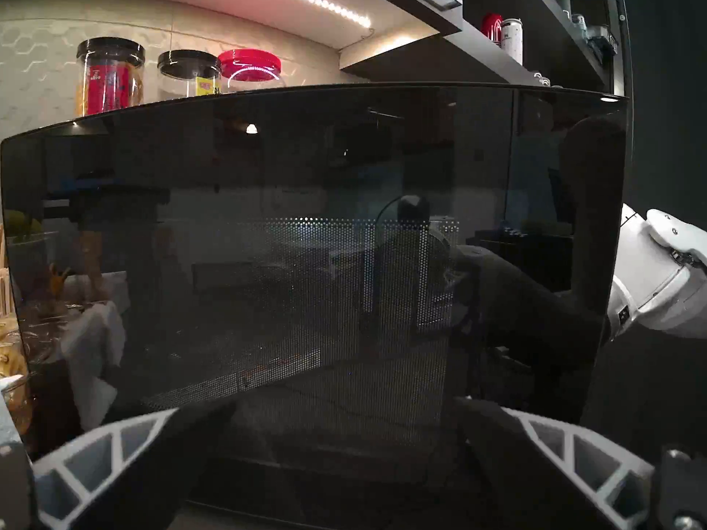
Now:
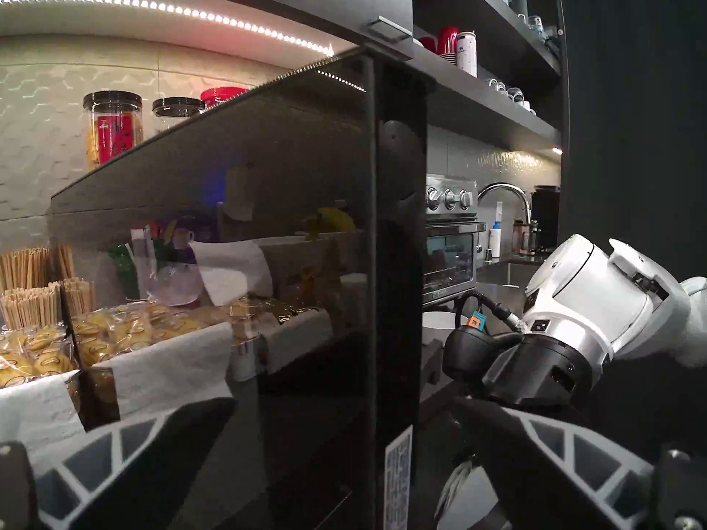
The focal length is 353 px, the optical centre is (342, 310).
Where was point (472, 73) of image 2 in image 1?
[518, 61]
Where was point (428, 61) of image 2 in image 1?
[474, 40]
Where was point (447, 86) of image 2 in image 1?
[492, 70]
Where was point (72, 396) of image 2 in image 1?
[14, 408]
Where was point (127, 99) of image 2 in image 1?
[126, 48]
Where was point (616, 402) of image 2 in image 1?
[666, 435]
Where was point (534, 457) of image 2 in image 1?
on the gripper
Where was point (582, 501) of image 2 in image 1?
on the gripper
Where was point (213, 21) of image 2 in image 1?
out of view
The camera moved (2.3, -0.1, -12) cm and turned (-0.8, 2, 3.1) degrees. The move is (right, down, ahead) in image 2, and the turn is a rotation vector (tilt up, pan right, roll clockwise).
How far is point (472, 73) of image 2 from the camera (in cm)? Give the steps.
Same point in image 1: (518, 61)
Lens distortion: too large to triangulate
Estimated depth ≈ 105.8 cm
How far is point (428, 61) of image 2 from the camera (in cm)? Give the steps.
Same point in image 1: (474, 40)
Lens distortion: too large to triangulate
Estimated depth ≈ 85.4 cm
